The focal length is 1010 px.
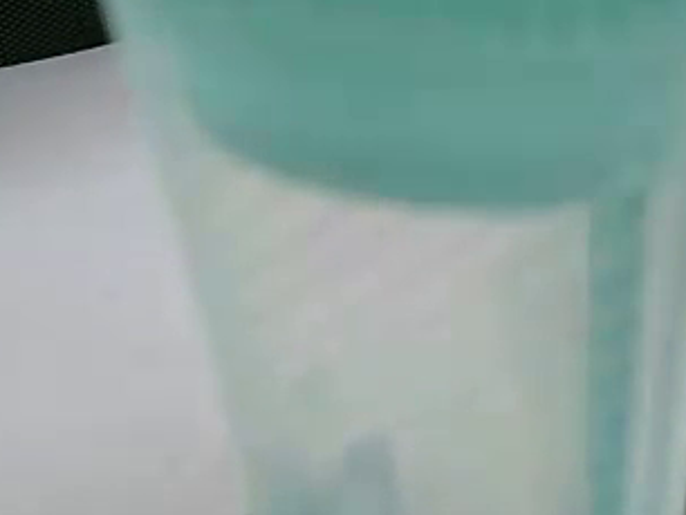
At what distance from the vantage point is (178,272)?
36.0cm

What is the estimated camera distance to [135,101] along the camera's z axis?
443mm

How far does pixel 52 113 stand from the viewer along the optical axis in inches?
17.58

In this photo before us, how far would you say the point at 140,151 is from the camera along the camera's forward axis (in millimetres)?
419

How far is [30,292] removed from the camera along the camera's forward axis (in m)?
0.36

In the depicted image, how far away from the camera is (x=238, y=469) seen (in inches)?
11.56

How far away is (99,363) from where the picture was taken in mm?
333

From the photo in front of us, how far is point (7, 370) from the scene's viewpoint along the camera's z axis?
0.34m

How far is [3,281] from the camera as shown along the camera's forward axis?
1.209ft
